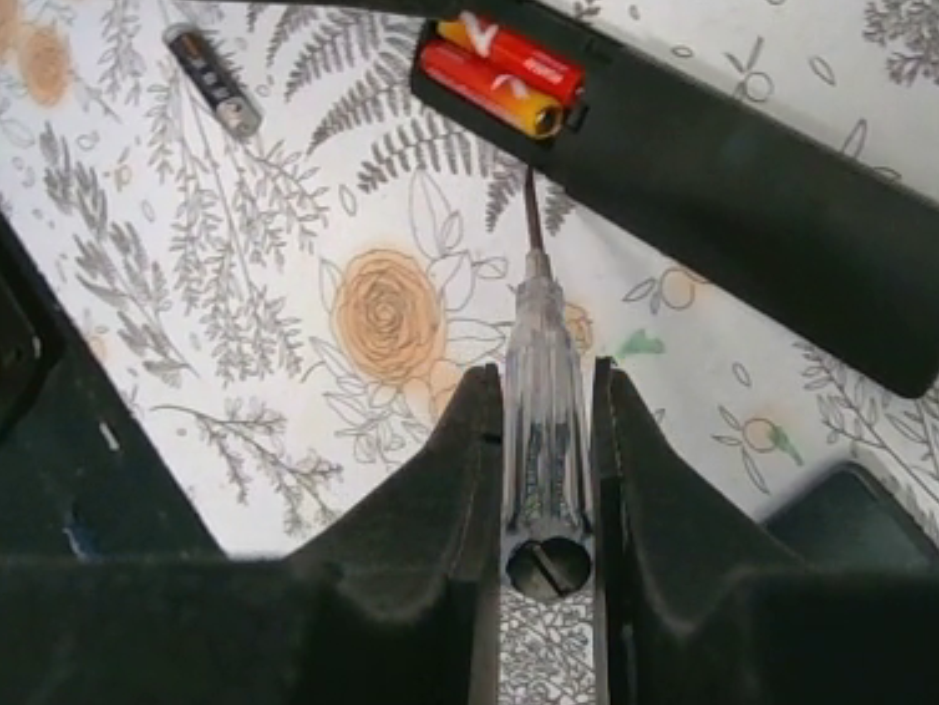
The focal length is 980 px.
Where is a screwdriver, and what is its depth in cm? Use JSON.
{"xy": [546, 539], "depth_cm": 11.6}
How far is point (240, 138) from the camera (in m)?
0.303
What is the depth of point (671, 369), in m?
0.237
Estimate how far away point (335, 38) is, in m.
0.280
